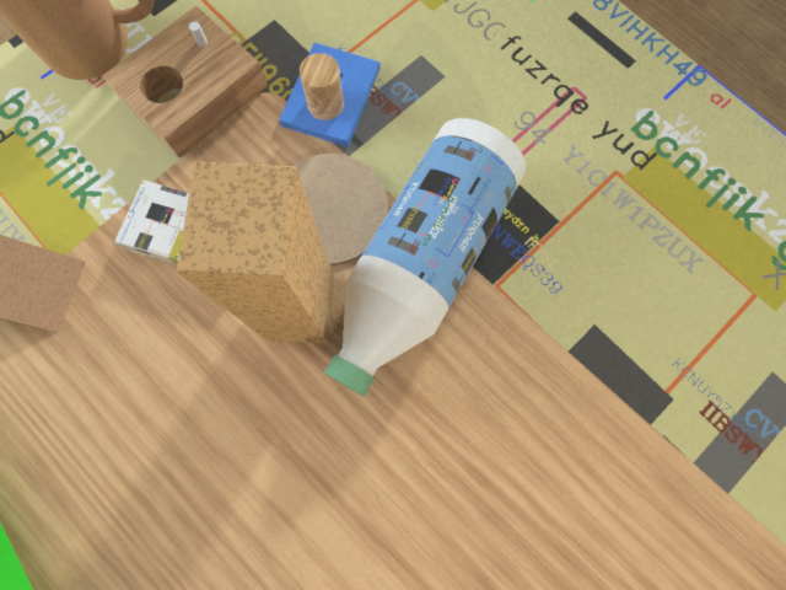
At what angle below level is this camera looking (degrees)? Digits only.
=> 75
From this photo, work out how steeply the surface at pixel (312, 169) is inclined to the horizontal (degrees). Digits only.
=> 0
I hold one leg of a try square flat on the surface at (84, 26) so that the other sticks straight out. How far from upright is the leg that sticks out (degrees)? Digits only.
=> 89
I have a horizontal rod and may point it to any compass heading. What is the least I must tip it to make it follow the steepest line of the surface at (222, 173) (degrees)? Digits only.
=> 0
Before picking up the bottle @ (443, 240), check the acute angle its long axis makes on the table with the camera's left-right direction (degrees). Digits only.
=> 60
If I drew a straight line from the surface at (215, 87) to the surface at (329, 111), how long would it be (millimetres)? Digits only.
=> 87
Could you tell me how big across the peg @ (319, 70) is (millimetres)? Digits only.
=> 28
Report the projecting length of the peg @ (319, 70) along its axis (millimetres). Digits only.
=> 40
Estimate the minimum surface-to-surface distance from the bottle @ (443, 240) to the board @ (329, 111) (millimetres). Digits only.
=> 67
